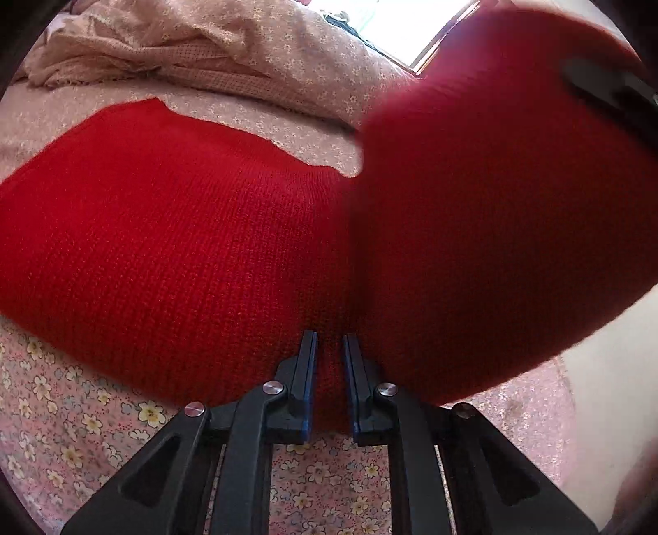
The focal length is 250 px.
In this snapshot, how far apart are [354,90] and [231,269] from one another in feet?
1.018

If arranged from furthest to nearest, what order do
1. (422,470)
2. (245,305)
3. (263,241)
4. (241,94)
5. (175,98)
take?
1. (241,94)
2. (175,98)
3. (263,241)
4. (245,305)
5. (422,470)

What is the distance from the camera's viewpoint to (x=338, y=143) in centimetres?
31.6

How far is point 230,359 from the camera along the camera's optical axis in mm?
88

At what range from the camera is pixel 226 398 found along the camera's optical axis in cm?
8.3

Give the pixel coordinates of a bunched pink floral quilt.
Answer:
(230, 54)

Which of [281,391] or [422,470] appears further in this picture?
[281,391]

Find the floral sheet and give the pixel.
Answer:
(82, 431)

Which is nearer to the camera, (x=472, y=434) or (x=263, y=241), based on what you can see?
(x=472, y=434)

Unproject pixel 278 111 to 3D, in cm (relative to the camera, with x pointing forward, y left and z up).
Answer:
(29.1, 7.1, 22.8)

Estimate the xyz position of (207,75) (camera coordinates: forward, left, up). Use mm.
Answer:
(216, 156, 255)

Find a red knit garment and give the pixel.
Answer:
(164, 230)

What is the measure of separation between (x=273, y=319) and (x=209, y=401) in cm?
4.4

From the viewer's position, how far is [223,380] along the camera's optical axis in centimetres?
8.5

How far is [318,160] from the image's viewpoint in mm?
255

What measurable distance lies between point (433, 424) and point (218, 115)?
310 mm

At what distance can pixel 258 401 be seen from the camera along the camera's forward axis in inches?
2.62

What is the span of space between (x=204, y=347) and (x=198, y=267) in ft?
0.113

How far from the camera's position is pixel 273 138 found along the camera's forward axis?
0.779ft

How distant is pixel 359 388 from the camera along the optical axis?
79 mm
